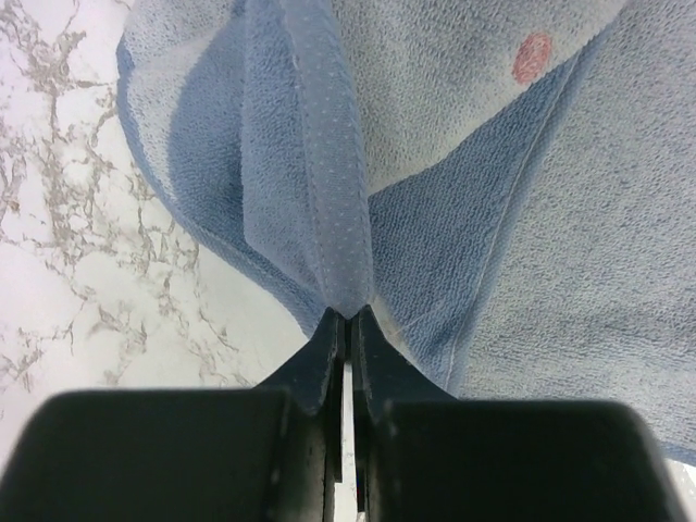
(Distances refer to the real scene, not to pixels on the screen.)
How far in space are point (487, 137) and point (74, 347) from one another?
204 mm

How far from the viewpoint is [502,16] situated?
11.7 cm

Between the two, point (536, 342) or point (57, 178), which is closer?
point (536, 342)

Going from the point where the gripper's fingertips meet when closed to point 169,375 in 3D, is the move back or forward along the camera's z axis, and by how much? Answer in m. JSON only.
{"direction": "forward", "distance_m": 0.045}

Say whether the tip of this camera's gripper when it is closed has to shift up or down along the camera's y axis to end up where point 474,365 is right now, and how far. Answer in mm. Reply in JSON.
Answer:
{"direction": "down", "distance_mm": 22}

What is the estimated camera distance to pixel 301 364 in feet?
0.300

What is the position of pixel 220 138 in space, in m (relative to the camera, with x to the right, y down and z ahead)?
(-0.044, -0.041, 0.140)

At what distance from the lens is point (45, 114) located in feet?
0.599

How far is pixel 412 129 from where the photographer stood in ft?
0.417

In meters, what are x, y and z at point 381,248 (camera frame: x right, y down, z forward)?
(0.010, -0.005, 0.156)

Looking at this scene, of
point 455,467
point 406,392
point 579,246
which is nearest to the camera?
point 455,467

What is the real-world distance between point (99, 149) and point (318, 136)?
4.82 inches

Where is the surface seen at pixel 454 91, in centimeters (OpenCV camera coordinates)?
(2.9, -5.0, 12.3)

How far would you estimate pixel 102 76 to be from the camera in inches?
6.90

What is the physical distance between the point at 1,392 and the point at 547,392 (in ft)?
0.846

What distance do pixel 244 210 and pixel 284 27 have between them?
57 millimetres

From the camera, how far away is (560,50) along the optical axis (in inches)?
4.95

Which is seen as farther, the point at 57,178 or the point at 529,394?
the point at 57,178

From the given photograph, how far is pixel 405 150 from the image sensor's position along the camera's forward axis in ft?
0.428

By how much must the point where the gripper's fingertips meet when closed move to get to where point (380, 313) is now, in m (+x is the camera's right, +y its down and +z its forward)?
(0.011, 0.001, 0.013)

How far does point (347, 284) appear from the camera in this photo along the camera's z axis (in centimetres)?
12.8

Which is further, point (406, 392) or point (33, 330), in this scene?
point (33, 330)

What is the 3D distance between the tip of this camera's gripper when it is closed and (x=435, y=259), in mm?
37

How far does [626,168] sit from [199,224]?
6.03 inches

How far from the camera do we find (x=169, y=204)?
15.4 cm

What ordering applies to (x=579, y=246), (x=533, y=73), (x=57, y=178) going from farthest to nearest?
1. (x=57, y=178)
2. (x=579, y=246)
3. (x=533, y=73)
